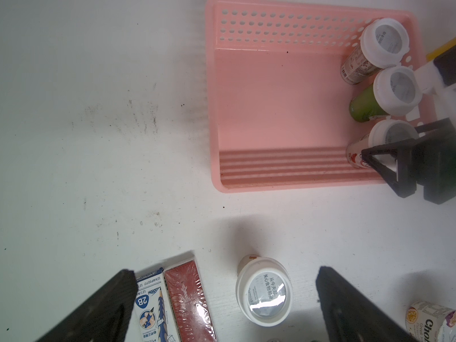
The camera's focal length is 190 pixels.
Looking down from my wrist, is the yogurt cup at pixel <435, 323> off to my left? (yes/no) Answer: No.
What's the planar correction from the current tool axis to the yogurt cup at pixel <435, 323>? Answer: 31 cm to the right; 23 cm down.
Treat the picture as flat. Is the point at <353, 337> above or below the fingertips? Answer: Below.
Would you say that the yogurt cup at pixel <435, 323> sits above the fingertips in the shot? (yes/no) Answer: No.
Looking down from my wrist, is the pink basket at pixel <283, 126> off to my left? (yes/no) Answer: No.
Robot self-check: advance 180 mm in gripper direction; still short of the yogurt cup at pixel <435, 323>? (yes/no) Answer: No.
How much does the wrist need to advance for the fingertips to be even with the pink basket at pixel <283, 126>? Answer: 27 cm.
